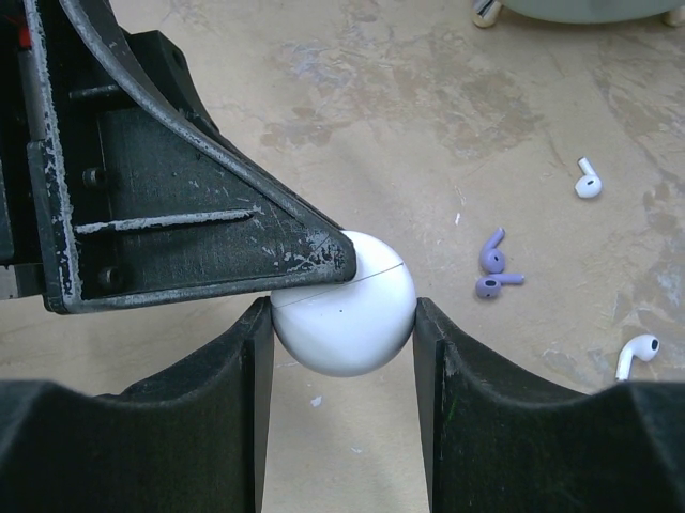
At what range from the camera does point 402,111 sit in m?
0.341

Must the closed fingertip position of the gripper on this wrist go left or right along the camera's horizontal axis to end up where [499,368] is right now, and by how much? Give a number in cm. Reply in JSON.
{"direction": "right", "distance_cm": 3.2}

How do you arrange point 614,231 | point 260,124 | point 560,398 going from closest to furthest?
point 560,398
point 614,231
point 260,124

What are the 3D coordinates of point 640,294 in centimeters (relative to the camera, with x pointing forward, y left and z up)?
(26.4, -18.5, -2.1)

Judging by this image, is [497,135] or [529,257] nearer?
[529,257]

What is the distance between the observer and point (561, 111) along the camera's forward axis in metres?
0.324

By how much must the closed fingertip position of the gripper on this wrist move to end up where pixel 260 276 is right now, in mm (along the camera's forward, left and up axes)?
(-23, 26, 12)

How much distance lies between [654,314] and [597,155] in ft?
0.398

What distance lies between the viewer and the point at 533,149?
314 mm

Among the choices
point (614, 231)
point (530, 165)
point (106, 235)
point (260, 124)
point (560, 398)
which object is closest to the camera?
point (560, 398)

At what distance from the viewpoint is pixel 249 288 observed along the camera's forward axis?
0.124 metres

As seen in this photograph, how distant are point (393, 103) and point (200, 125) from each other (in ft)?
0.743

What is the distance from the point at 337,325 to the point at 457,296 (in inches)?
6.43

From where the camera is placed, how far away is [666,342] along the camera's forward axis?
0.826 ft

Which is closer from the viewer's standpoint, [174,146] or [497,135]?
[174,146]

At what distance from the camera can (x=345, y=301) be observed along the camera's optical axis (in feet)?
0.433

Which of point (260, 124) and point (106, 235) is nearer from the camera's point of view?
point (106, 235)

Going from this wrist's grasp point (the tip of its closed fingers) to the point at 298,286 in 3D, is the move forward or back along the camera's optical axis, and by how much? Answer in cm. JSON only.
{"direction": "back", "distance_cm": 2.2}

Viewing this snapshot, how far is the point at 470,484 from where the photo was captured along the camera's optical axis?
8.1 centimetres

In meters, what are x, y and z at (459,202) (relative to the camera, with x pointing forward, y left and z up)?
(0.304, -0.079, 0.043)

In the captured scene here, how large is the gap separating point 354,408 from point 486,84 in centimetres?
27.3

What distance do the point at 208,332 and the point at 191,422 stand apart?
0.234 metres

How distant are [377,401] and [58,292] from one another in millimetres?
190

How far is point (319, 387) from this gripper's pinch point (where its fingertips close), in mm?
132

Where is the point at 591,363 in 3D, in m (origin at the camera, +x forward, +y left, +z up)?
(0.252, -0.146, -0.062)

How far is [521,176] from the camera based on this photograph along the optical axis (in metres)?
0.306

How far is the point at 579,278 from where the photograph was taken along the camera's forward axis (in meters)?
0.273
